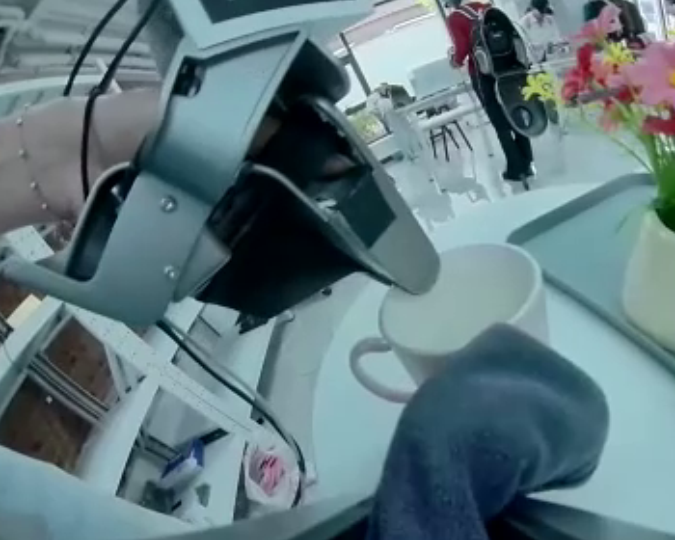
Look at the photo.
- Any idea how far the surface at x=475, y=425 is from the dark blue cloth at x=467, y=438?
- 0.5 cm
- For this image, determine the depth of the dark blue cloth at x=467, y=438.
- 6.4 cm
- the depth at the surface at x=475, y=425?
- 6.8 cm
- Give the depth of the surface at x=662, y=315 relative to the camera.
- 9.9 cm
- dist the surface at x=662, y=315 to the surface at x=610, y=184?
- 25.2 cm
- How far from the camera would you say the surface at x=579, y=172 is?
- 157.7 cm
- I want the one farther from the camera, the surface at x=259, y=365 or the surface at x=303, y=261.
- the surface at x=259, y=365
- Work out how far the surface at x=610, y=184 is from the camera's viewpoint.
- 26.0 cm
